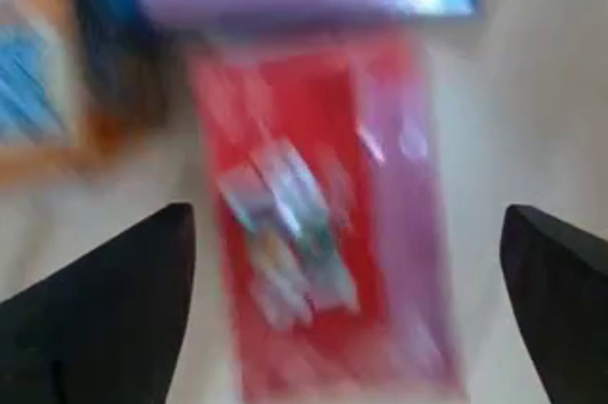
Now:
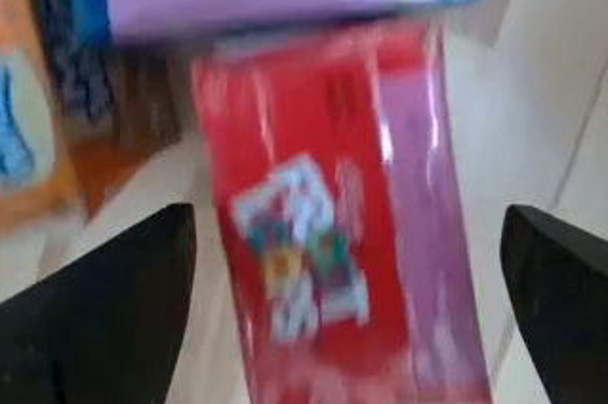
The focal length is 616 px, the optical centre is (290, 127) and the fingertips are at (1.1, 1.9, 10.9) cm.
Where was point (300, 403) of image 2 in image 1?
[285, 381]
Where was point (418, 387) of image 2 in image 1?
[398, 373]
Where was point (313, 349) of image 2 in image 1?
[299, 332]
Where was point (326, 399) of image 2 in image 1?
[311, 379]
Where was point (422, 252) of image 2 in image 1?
[404, 246]
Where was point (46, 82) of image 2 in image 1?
[74, 54]
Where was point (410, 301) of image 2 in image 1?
[392, 292]
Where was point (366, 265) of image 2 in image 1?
[353, 256]
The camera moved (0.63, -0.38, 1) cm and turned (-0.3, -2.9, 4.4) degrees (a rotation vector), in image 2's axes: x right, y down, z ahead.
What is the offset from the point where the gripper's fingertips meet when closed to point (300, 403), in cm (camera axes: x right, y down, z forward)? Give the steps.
Same point in image 1: (285, 381)
Lens distortion: small
Without the rotation = (285, 381) rotated by (0.3, 2.9, -4.4) degrees = (336, 376)
Parallax in x = 336 - 300 = 36 px
Pixels from centre = 336 - 290 = 46 px
Depth = (focal length * move right - pixels from centre * move ahead) / parallax = (616 * 0.63 - 46 * 1) / 36 = (388.08 - 46) / 36 = 342.08 / 36 = 9.5 cm
Right of the camera = (x - centre x) * depth / focal length = (300 - 290) * 9.5 / 616 = 0.2 cm
Down from the camera = (y - centre y) * depth / focal length = (403 - 127) * 9.5 / 616 = 4.3 cm
From the fingertips = (right, down, depth) - fingertips = (0.2, 4.3, 9.5) - (1.1, 1.9, 10.9) = (-0.9, 2.4, -1.4) cm
If I closed now, would that point be between the fingertips? maybe
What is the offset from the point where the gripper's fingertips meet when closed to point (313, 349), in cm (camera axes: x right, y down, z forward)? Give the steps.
Same point in image 1: (299, 332)
Lens distortion: small
Without the rotation = (299, 332) rotated by (0.3, 2.9, -4.4) degrees = (346, 326)
Parallax in x = 346 - 313 = 33 px
Pixels from centre = 346 - 290 = 56 px
Depth = (focal length * move right - pixels from centre * move ahead) / parallax = (616 * 0.63 - 56 * 1) / 33 = (388.08 - 56) / 33 = 332.08 / 33 = 10.1 cm
Right of the camera = (x - centre x) * depth / focal length = (313 - 290) * 10.1 / 616 = 0.4 cm
Down from the camera = (y - centre y) * depth / focal length = (349 - 127) * 10.1 / 616 = 3.6 cm
From the fingertips = (right, down, depth) - fingertips = (0.4, 3.6, 10.1) - (1.1, 1.9, 10.9) = (-0.7, 1.7, -0.8) cm
If I closed now, would that point be between the fingertips? maybe
